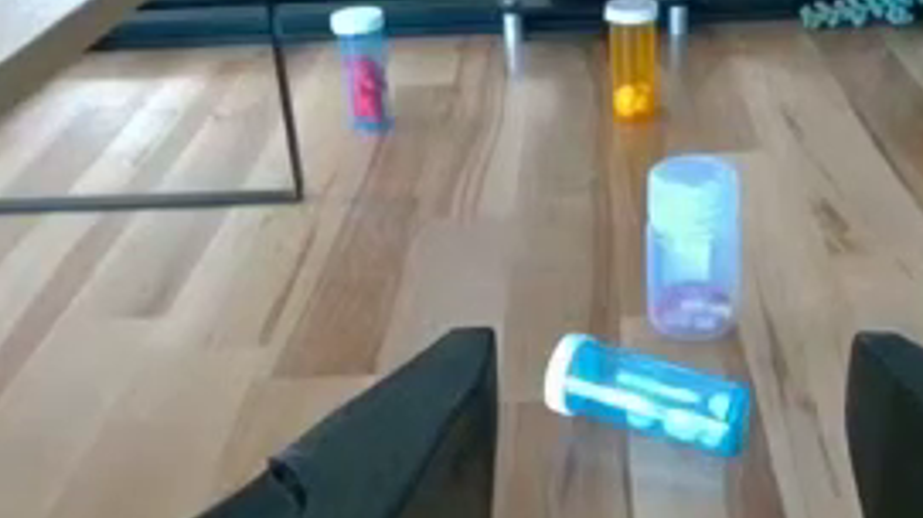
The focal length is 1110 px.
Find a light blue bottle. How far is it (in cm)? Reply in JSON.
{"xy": [611, 386], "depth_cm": 35.6}
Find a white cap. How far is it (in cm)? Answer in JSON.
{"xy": [628, 11], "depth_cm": 57.1}
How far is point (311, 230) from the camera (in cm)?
49.7
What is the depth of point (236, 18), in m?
0.741
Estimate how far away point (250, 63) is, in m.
0.700
